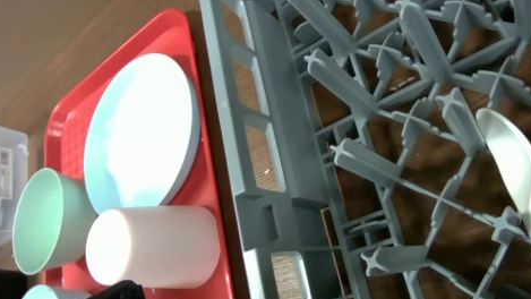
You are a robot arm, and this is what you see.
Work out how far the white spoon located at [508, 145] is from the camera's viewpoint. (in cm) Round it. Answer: Roughly 18 cm
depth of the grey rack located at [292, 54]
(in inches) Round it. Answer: Roughly 12 in
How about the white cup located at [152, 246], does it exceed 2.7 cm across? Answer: Yes
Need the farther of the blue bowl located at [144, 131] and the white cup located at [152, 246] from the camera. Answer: The blue bowl
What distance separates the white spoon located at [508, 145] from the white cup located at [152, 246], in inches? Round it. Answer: Roughly 10 in
